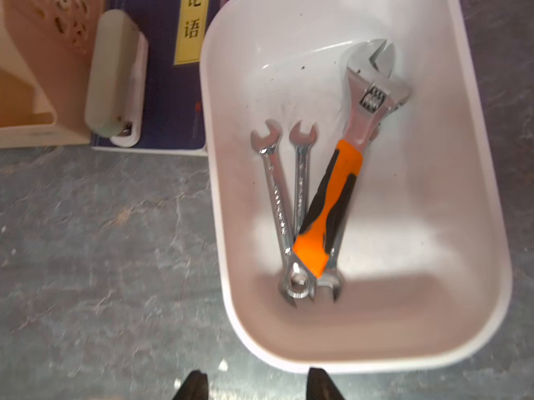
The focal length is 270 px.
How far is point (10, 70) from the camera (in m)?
0.27
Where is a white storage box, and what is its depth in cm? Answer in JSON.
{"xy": [423, 263], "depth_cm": 20.9}
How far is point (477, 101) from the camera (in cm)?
15.3
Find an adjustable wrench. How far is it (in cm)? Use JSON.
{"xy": [381, 93], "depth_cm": 21.4}
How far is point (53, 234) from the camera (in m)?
0.29
